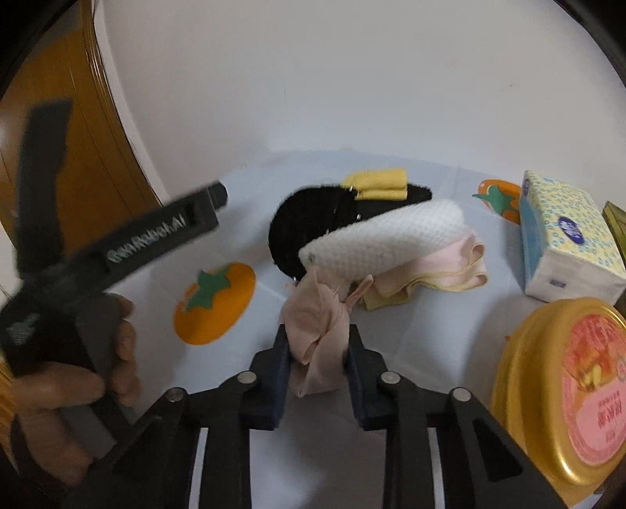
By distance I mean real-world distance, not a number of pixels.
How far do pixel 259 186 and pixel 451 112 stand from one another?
0.28 m

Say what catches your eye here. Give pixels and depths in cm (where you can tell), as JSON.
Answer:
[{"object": "white waffle towel", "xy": [387, 239]}, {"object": "crumpled pink cloth", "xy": [315, 313], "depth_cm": 10.5}, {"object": "tissue box", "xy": [567, 235]}, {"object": "black fuzzy cloth", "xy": [309, 219]}, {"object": "folded yellow cloth", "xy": [378, 182]}, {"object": "round gold tin", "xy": [563, 392]}]

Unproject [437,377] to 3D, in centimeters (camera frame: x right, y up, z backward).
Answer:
(6.9, -6.2, -11.6)

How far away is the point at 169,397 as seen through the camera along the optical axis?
62 millimetres

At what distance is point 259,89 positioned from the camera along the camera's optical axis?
0.32 m

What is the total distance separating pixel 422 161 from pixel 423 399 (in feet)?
1.03

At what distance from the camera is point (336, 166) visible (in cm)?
32.5

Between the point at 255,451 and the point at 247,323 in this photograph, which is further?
the point at 247,323

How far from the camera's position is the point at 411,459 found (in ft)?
0.14

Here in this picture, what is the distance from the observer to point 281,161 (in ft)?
1.25

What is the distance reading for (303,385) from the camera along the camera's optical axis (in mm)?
104

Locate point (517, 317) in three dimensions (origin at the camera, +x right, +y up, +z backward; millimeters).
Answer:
(143, -34, -126)

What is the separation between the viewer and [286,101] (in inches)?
12.67

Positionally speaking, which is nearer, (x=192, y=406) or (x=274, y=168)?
(x=192, y=406)

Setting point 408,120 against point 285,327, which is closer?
point 285,327

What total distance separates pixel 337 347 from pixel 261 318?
3.53 inches

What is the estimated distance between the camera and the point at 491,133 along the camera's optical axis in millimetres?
201

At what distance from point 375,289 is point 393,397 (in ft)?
0.29
